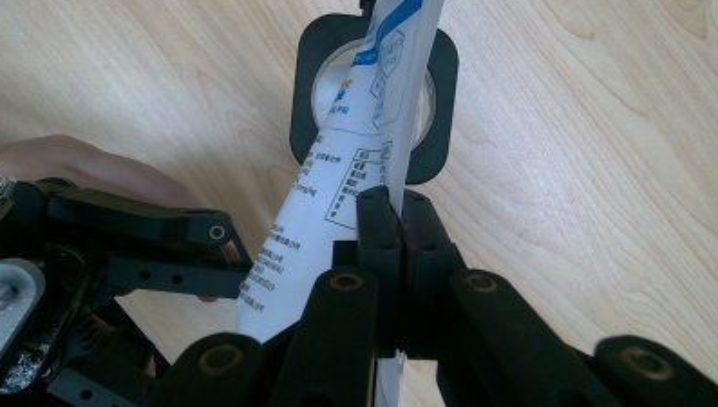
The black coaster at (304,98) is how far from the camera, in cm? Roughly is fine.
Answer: It's about 18 cm away.
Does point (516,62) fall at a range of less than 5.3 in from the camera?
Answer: No
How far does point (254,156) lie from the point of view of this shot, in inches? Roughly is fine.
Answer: It's roughly 10 in from the lens.
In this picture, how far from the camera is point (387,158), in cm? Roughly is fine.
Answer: Around 12 cm.
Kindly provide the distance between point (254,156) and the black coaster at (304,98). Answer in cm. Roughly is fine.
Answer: Approximately 9 cm.
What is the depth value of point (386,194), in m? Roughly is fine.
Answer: It's about 0.11 m away.
